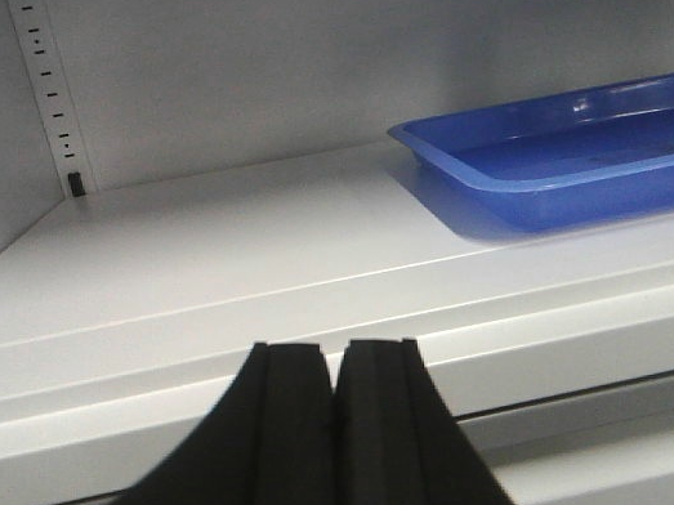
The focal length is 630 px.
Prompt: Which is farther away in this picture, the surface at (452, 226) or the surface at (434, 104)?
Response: The surface at (434, 104) is deeper.

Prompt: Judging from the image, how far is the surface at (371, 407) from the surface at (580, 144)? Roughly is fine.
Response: They're about 454 millimeters apart.

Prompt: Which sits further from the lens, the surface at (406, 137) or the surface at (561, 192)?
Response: That would be the surface at (406, 137).

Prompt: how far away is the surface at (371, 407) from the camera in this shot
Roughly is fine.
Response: Estimated at 91 millimeters.

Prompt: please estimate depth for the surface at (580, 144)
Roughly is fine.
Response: It's roughly 492 millimeters from the lens.

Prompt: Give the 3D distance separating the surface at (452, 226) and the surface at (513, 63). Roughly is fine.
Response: I'd say 370 millimeters.

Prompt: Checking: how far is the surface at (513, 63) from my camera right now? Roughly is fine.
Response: 658 millimeters.

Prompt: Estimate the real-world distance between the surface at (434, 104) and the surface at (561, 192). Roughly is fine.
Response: Best guess: 376 millimeters.

